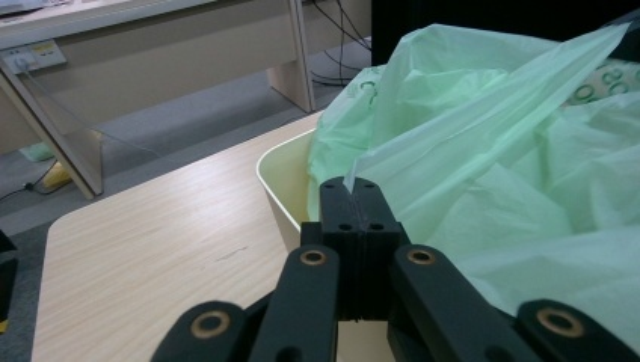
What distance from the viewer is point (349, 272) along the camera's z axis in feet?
0.266

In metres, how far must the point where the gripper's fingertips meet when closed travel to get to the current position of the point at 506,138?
0.115

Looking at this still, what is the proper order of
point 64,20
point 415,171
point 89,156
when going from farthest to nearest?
point 89,156
point 64,20
point 415,171

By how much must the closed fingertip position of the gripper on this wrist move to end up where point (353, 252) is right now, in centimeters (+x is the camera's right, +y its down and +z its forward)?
(-0.1, 1.0, -3.3)

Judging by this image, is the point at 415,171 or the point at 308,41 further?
the point at 308,41

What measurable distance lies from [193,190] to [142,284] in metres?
0.144

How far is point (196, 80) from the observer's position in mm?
1540

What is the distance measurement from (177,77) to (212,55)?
0.190m

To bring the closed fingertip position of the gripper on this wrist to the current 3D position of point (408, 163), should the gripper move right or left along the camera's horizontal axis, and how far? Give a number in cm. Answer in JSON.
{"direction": "right", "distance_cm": 3.5}

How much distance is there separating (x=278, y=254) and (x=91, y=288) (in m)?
0.196

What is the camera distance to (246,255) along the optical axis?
343 mm

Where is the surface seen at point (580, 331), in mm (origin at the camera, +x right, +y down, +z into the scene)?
(42, 24, 52)

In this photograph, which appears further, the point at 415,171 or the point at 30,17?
the point at 30,17

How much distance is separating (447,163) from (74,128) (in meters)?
1.670

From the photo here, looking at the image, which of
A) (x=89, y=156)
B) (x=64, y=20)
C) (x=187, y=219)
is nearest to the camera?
(x=187, y=219)

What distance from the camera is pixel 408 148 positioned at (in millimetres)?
160

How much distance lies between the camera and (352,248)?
0.080 metres

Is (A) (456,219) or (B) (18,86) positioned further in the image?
(B) (18,86)

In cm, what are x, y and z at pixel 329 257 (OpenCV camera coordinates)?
(0.2, 1.6, 7.1)

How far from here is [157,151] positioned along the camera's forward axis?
5.979 ft

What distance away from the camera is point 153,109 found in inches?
89.80

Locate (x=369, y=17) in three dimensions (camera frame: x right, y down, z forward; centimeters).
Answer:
(26.5, -87.4, 172.9)

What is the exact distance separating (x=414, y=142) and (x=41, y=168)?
234.2cm

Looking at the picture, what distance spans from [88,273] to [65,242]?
3.03 inches

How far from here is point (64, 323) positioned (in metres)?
0.307

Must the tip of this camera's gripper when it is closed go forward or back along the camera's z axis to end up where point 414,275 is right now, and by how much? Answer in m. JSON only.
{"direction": "back", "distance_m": 0.048}

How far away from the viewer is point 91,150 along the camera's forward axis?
5.647 feet
